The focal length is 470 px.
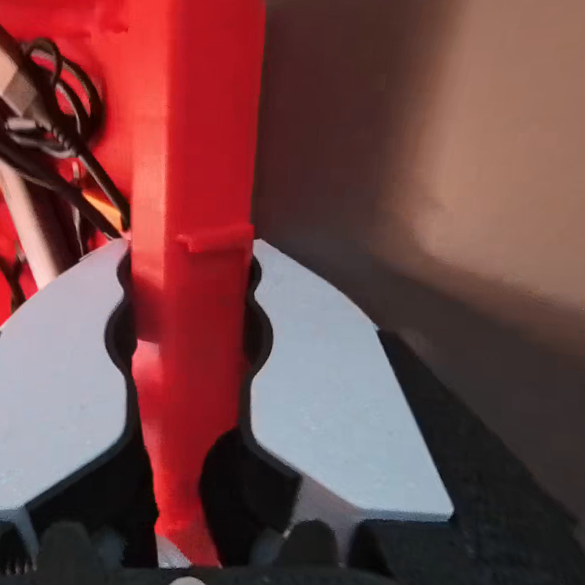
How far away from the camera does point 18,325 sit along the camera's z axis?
0.280 feet

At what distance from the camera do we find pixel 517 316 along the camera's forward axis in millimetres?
114

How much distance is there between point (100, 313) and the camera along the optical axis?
91 millimetres

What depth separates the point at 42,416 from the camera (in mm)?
69

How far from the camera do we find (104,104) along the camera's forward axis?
0.15 meters

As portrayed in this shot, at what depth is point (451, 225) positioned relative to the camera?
11.7cm

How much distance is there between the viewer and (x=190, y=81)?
0.296 ft

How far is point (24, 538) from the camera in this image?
0.187 ft
